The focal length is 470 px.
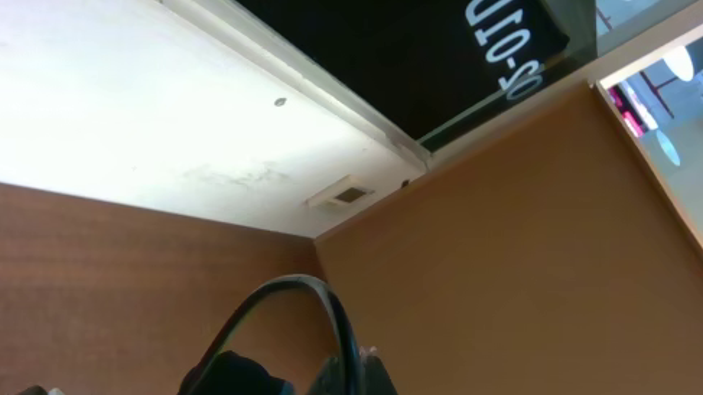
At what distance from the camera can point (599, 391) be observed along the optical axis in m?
0.895

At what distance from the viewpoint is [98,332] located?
0.644 metres

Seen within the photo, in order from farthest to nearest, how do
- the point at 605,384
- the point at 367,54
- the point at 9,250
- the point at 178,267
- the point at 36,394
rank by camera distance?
the point at 605,384, the point at 178,267, the point at 367,54, the point at 9,250, the point at 36,394

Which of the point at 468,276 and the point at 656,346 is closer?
the point at 656,346

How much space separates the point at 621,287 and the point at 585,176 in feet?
0.791

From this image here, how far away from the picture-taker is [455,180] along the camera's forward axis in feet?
3.722

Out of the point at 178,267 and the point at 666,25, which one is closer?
the point at 178,267

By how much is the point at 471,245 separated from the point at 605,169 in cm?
32.8

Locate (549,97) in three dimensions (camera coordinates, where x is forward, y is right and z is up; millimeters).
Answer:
(1066, 453, 229)

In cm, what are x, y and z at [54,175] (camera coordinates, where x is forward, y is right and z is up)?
(66.4, -41.6, 3.1)

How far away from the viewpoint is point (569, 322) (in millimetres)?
948

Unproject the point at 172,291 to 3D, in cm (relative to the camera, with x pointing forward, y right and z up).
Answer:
(79.0, -30.1, -15.9)

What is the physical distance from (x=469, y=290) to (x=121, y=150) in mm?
770

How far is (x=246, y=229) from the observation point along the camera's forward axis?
1061 mm

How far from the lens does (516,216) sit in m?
1.046

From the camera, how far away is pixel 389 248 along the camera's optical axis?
1191mm

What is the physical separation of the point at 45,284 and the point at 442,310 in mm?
791

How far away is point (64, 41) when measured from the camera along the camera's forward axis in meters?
0.483

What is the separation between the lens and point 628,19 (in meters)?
0.961

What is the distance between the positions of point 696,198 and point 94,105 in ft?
6.934

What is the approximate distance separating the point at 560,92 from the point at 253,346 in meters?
0.859

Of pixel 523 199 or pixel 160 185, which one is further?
pixel 523 199

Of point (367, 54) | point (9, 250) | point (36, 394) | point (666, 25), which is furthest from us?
point (666, 25)
